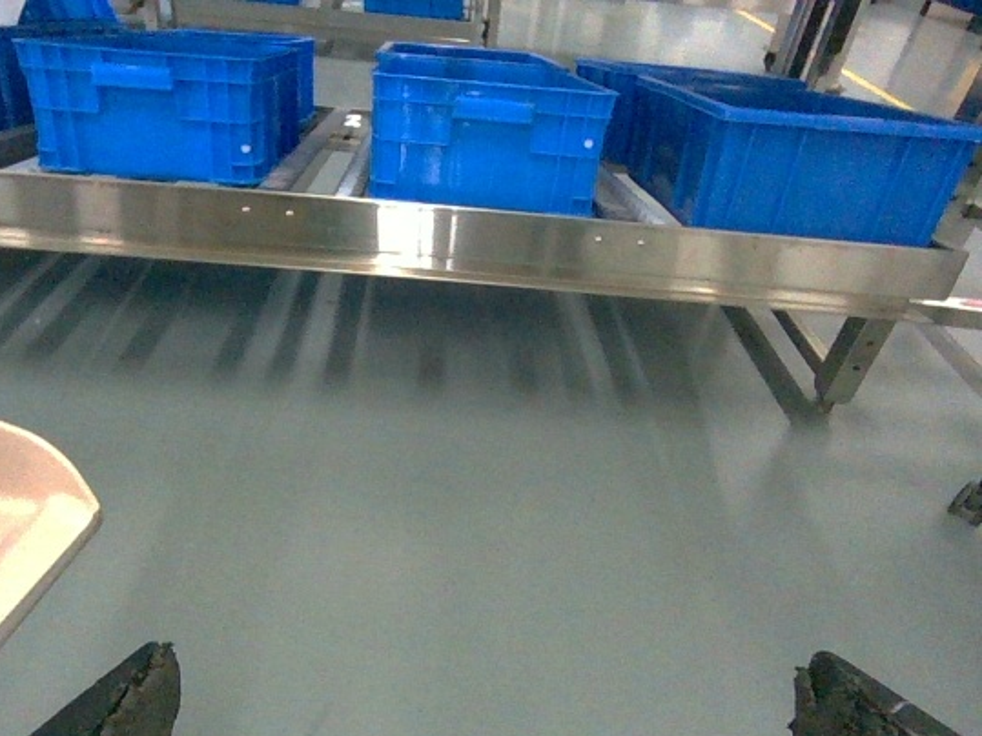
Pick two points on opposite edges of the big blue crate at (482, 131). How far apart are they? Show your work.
Actual size ≈ 30.4 cm
Edges: (373, 122), (602, 142)
Size in pixels = sqrt((602 - 373)^2 + (142 - 122)^2) = 230 px
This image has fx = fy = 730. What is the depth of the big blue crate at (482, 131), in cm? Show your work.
Distance = focal length * actual size / size in pixels = 730 * 30.4 / 230 = 96.5 cm
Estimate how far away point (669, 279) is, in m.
1.005
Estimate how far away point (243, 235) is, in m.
1.005
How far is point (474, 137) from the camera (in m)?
0.989
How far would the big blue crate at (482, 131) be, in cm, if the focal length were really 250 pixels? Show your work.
Distance = focal length * actual size / size in pixels = 250 * 30.4 / 230 = 33.0 cm
